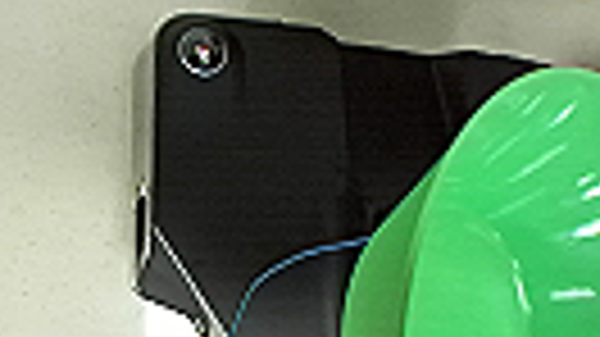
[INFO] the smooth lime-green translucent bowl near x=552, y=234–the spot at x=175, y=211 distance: 13.0 in
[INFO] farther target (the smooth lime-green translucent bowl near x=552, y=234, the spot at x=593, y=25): the spot at x=593, y=25
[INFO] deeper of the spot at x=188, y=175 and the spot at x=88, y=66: the spot at x=88, y=66
